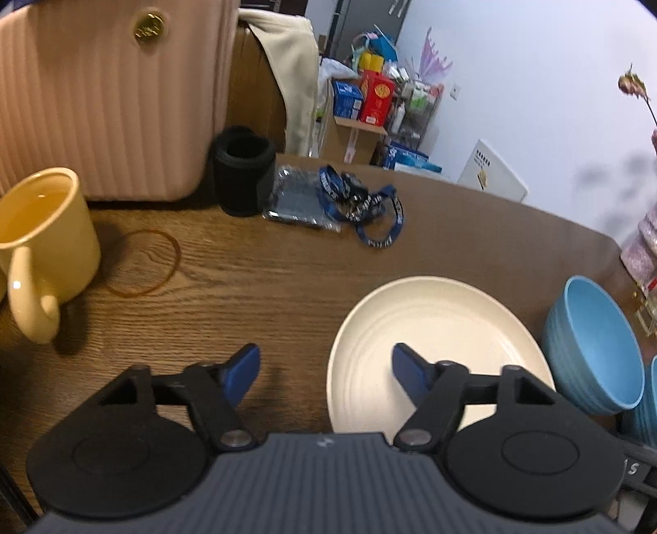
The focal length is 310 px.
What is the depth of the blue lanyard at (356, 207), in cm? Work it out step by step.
Actual span ~ 9.8 cm
Opposite edges: (317, 195), (402, 222)
Apparent span = sqrt((402 - 317)**2 + (222 - 195)**2) = 89 px
Depth = focal length * actual span / apparent span = 310 * 9.8 / 89 = 34.1 cm
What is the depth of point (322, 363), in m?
0.21
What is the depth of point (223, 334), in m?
0.21
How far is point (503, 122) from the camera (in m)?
1.09
